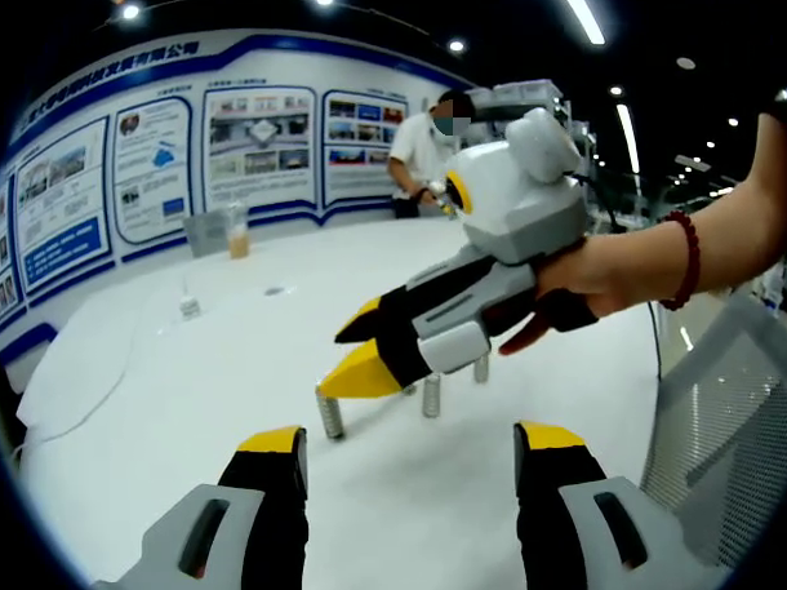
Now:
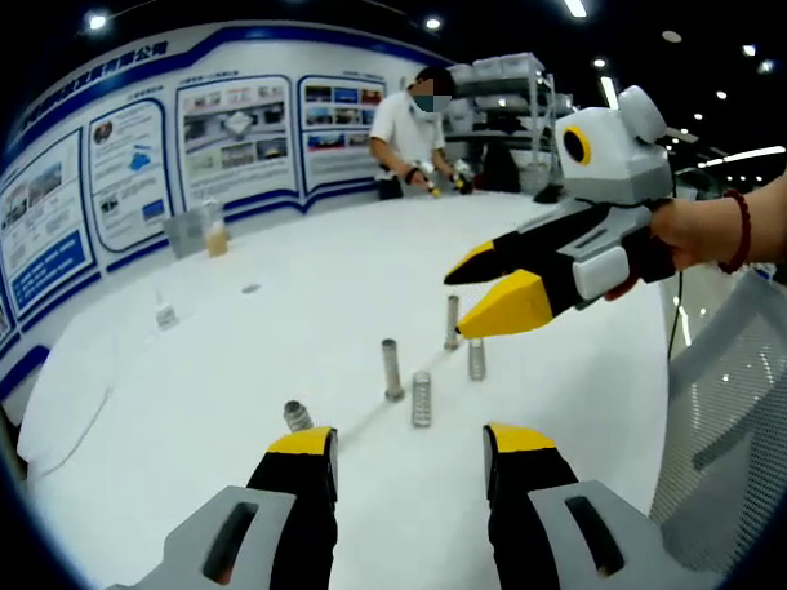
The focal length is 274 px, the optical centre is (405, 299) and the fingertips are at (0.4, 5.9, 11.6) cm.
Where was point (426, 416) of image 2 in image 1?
[435, 408]
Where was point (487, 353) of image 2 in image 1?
[490, 359]
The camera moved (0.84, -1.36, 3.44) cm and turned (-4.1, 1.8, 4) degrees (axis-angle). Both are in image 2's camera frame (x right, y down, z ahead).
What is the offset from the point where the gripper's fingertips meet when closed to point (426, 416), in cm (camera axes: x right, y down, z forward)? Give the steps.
Match in image 1: (435, 408)
Lens distortion: small
Without the rotation = (435, 408) rotated by (4.1, -1.8, -4) degrees = (432, 384)
Disparity in y = 384 − 416 = -32 px
Pixels from centre = 384 − 299 = 85 px
Depth = (focal length × move down − pixels from centre × move ahead) ÷ disparity = (274 × (-1.36) − 85 × 3.44) ÷ (-32) = (-372.64 − 292.4) ÷ (-32) = -665.04 ÷ (-32) = 20.8 cm
Right of the camera ≈ 1.8 cm
Down from the camera ≈ 9.4 cm
Offset = (right, down, depth) − fingertips = (1.8, 9.4, 20.8) − (0.4, 5.9, 11.6) = (1.4, 3.5, 9.2) cm
Is that point where the fingertips would close? no
